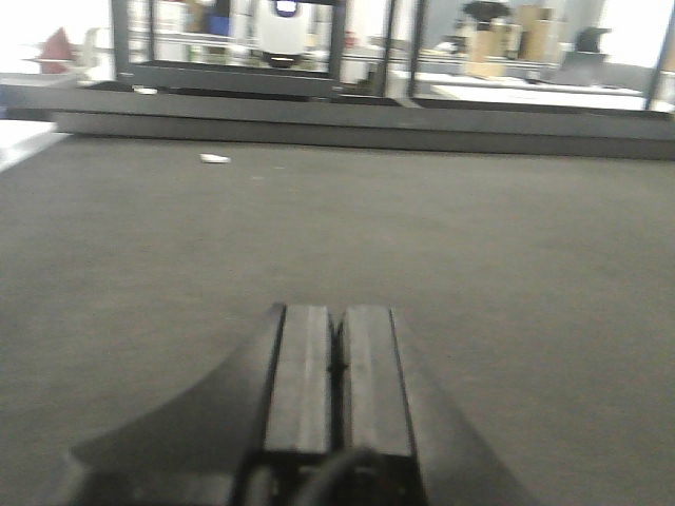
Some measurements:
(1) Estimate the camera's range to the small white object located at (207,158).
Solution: Measured from the camera, the small white object located at (207,158) is 83.4 cm away.
